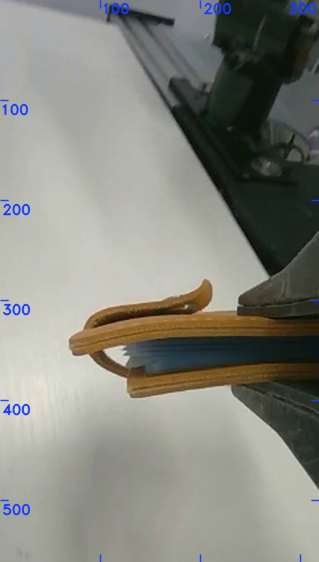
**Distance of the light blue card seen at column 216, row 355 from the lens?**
Approximately 117 mm

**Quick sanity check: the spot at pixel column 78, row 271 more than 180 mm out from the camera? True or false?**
True

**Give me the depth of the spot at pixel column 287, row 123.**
Approximately 662 mm

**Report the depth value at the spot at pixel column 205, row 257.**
Approximately 406 mm

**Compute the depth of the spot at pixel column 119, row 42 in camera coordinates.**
Approximately 693 mm

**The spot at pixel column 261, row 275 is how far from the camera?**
Approximately 410 mm

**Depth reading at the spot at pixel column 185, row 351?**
Approximately 119 mm

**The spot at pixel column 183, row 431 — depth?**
Approximately 282 mm

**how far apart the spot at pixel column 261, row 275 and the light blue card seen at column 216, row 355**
Approximately 299 mm

